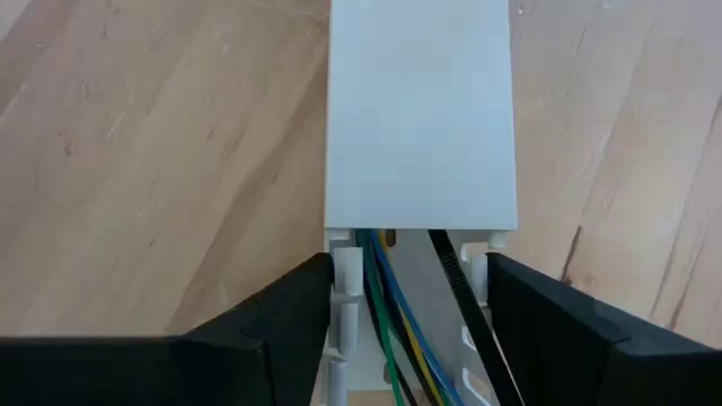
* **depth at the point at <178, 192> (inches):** 5.3
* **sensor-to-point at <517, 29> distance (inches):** 6.3
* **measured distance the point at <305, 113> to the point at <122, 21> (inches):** 3.1
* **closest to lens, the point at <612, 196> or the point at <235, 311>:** point at <235, 311>
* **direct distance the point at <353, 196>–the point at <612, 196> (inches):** 5.0
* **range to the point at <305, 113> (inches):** 5.7
